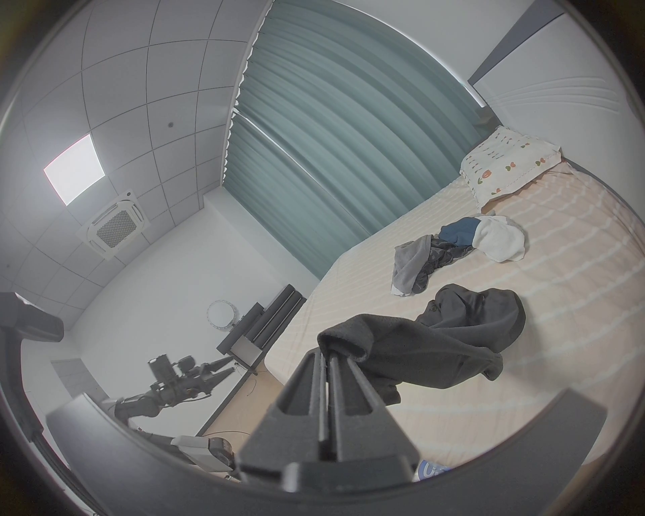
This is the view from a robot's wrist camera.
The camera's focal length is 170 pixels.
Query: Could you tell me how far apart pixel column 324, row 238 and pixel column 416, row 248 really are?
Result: roughly 2024 mm
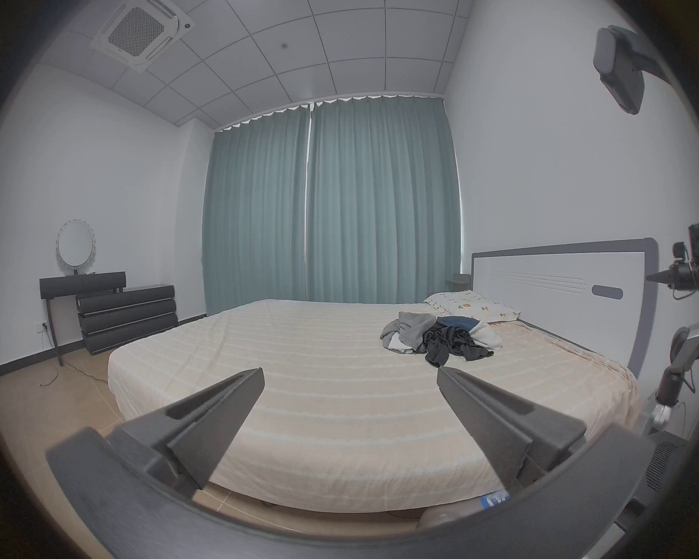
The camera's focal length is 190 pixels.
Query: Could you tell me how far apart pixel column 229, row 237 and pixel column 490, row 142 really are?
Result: roughly 2948 mm
